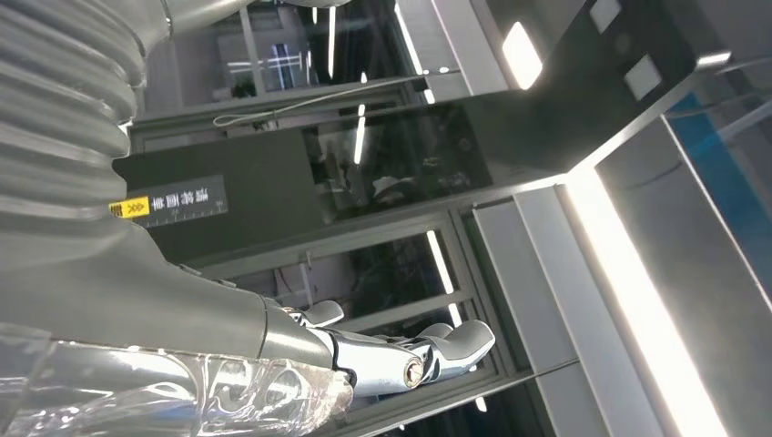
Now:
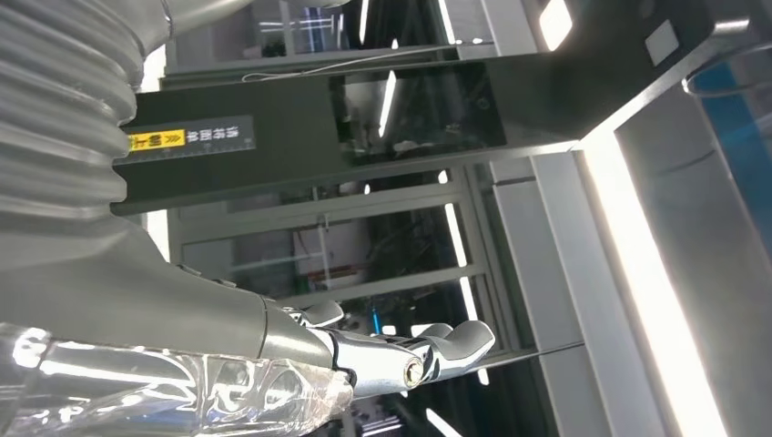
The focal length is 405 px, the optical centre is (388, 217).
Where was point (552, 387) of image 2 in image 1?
[551, 409]
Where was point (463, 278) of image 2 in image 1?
[452, 304]
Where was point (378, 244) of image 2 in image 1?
[362, 275]
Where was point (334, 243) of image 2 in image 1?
[317, 278]
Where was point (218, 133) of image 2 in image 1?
[187, 197]
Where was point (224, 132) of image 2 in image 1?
[193, 196]
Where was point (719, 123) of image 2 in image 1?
[685, 136]
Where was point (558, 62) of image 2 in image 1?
[535, 100]
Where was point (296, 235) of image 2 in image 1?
[278, 274]
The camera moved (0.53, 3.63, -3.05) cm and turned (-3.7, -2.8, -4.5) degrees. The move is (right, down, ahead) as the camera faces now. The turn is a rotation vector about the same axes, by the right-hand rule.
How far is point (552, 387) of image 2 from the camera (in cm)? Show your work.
Same point in image 1: (551, 409)
Lens distortion: small
Without the rotation = (551, 409) rotated by (3.7, 2.8, 4.5) degrees = (555, 394)
Disparity in y = 394 − 387 = 7 px, too small to triangulate
Depth ≈ 276.0 cm
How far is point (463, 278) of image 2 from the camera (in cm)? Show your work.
Same point in image 1: (452, 304)
Lens distortion: small
Without the rotation = (452, 304) rotated by (3.7, 2.8, 4.5) degrees = (466, 283)
Disparity in y = 283 − 278 = 5 px, too small to triangulate
Depth ≈ 319.7 cm
